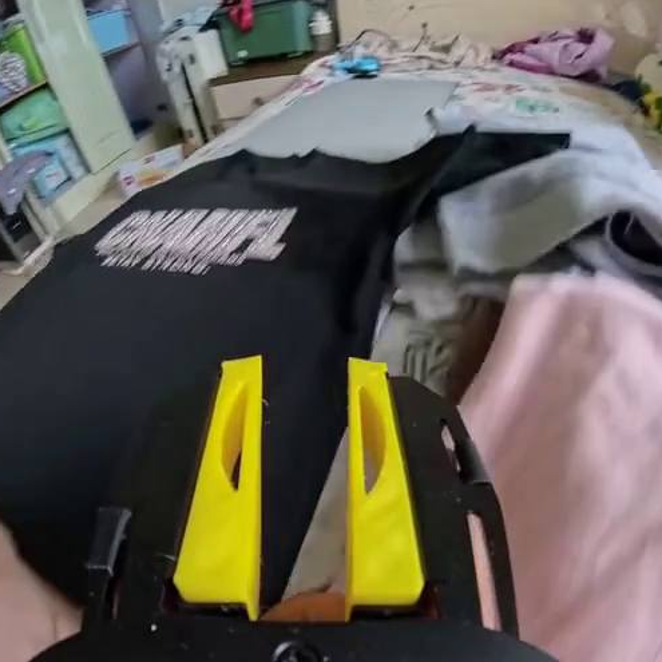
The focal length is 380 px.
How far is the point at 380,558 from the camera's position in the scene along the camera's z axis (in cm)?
6.0

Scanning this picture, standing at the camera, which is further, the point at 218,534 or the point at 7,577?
the point at 7,577

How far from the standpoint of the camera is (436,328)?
1.272 ft

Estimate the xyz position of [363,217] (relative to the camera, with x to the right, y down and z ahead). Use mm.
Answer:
(45, -156, 507)

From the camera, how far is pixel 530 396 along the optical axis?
0.22 meters

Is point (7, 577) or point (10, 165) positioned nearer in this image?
point (7, 577)

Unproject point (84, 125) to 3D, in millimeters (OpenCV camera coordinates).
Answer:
(-1585, -1416, 1981)

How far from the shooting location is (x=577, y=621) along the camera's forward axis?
11.5 centimetres

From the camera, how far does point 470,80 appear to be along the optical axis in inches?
48.73

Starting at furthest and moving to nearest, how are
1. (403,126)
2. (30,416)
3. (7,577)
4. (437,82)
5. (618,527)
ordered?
1. (437,82)
2. (403,126)
3. (30,416)
4. (7,577)
5. (618,527)

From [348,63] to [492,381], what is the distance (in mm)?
1767

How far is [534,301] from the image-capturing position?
0.24 metres

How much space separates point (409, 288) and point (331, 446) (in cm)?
19.3

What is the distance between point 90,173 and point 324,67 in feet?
5.62

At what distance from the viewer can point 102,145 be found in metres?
2.15

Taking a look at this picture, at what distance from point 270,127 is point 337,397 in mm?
907

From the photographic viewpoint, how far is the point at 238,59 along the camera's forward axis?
1858 mm

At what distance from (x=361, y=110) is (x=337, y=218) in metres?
0.66

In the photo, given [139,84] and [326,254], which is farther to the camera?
[139,84]

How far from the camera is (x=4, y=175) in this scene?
1.28m

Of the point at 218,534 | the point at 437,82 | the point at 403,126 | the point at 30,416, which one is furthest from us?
the point at 437,82

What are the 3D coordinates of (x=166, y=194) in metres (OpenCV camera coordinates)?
(-0.332, -0.287, 0.706)
